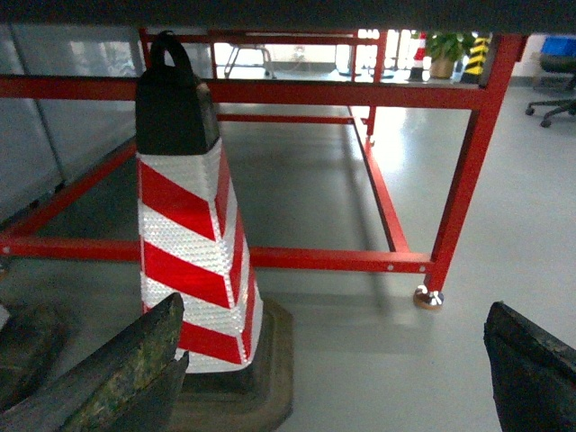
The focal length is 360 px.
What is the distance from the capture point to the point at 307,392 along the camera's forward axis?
74.2 cm

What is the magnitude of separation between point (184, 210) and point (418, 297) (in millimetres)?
692

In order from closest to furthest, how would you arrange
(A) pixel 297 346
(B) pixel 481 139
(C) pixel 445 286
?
(B) pixel 481 139 → (A) pixel 297 346 → (C) pixel 445 286

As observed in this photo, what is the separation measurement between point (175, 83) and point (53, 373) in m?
0.68

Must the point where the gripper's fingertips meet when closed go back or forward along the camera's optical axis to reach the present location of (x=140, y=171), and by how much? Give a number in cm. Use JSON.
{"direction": "forward", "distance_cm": 41.4}

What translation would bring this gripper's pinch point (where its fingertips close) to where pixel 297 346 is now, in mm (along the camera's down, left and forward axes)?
(266, 2, 745)

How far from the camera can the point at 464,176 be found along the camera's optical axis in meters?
0.76

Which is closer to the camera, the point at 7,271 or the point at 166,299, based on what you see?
the point at 166,299

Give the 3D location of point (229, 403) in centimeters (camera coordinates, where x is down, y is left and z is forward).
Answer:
(34.9, 12.5, 69.3)

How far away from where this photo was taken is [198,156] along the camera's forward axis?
1.678 ft

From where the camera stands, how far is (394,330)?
0.89 m

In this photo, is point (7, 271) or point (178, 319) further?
point (7, 271)

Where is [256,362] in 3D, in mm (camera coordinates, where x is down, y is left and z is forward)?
(278, 77, 718)

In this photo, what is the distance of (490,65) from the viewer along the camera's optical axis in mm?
654

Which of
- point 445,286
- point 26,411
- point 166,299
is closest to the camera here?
point 26,411

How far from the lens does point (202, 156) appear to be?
512 millimetres

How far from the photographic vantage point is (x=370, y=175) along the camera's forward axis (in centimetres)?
139.6

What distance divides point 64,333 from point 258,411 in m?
0.51

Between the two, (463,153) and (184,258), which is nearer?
(184,258)

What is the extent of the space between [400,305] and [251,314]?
44.8 cm

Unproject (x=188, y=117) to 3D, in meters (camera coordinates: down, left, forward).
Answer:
(-0.145, 0.145, 0.491)

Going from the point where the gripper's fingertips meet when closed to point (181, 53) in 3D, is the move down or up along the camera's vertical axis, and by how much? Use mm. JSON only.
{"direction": "up", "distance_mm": 247}

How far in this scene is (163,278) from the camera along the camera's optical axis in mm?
585

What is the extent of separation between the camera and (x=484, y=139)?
716 mm

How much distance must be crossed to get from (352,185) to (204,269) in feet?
3.75

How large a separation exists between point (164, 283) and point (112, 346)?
1.793 feet

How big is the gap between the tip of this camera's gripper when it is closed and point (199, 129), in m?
0.45
